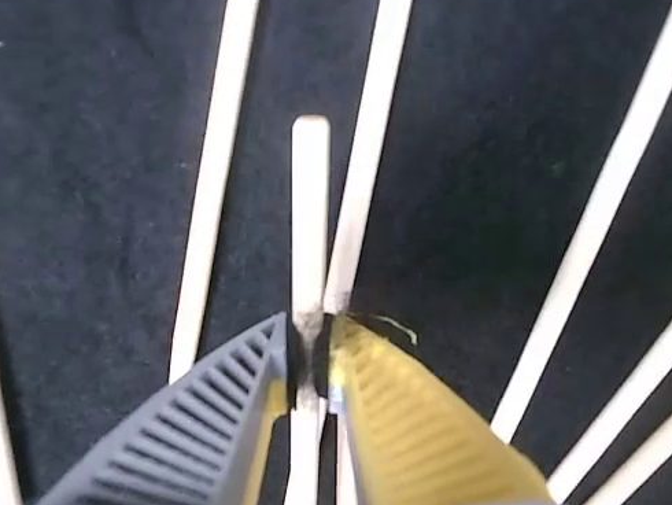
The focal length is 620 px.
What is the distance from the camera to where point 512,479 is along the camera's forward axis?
0.09 meters

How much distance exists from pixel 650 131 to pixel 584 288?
0.04 m

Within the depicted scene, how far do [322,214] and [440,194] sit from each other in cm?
2.4

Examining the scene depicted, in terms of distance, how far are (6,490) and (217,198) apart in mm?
95

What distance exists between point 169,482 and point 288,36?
0.259ft

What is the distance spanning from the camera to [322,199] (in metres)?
0.13

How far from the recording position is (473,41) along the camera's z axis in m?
0.12

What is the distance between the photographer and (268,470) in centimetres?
15.1

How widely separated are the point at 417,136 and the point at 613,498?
99mm

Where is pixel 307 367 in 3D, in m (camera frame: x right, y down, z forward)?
(-0.006, 0.025, 0.135)

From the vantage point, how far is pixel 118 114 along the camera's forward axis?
12.1 cm

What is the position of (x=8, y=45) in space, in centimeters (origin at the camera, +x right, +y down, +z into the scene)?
(-6.2, -3.9, 11.7)

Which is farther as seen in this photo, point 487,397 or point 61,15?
point 487,397

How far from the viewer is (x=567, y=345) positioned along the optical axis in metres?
0.14

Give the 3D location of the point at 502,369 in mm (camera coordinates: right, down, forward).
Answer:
(38, 26, 142)

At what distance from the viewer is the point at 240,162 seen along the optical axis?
0.409ft

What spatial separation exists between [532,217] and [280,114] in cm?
5.6

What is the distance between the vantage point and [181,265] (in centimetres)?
13.3

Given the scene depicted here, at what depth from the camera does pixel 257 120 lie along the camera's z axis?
0.398 feet
